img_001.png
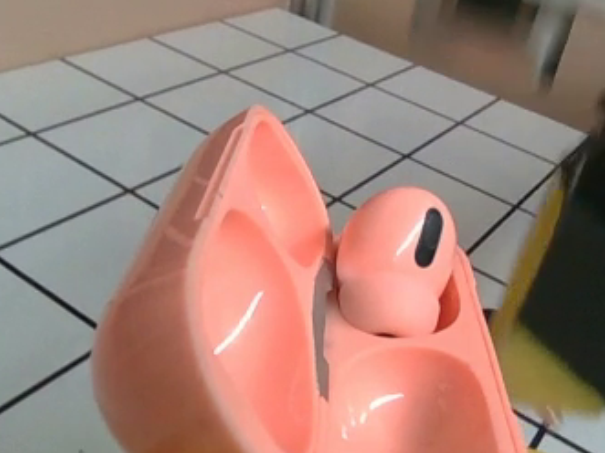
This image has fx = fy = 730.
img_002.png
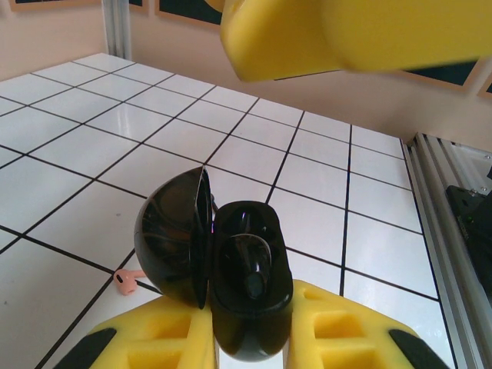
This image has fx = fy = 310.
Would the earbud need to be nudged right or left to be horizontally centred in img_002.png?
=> Right
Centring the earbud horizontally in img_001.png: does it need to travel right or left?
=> Left
